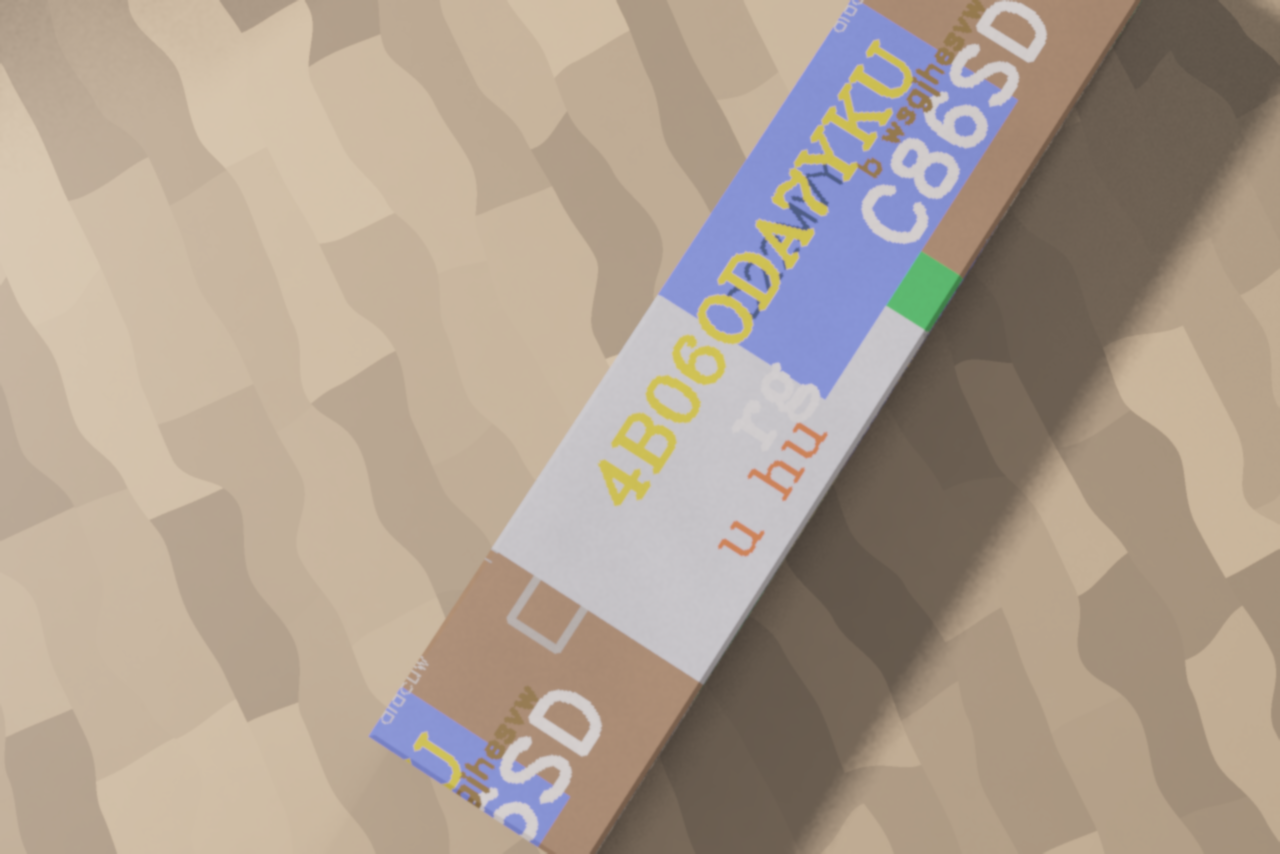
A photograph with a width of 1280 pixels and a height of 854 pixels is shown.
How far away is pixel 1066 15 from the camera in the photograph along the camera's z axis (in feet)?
1.552

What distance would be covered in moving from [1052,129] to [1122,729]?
10.9 cm

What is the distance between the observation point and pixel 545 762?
455 millimetres

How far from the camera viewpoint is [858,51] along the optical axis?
472 millimetres

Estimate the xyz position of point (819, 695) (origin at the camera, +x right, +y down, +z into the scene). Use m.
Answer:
(0.032, 0.047, 0.504)

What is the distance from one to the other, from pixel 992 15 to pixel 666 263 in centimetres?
7.9

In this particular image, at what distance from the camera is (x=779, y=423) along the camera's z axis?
463 mm

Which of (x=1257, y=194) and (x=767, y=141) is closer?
(x=767, y=141)

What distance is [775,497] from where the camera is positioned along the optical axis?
46.1cm

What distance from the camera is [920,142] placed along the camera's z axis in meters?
0.470

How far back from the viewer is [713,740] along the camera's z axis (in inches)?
19.81

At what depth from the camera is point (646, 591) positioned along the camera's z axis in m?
0.459

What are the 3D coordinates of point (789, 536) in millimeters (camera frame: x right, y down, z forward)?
(24, 18, 460)

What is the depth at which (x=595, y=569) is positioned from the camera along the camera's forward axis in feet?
1.507

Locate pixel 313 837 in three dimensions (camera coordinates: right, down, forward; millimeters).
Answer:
(-57, 72, 500)

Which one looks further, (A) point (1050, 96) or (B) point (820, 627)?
(B) point (820, 627)

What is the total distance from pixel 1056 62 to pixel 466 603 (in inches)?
5.20

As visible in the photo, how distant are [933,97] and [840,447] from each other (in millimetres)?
61

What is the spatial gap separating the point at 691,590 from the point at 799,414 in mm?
34

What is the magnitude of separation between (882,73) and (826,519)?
8.4cm

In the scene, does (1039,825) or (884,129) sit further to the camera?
(1039,825)
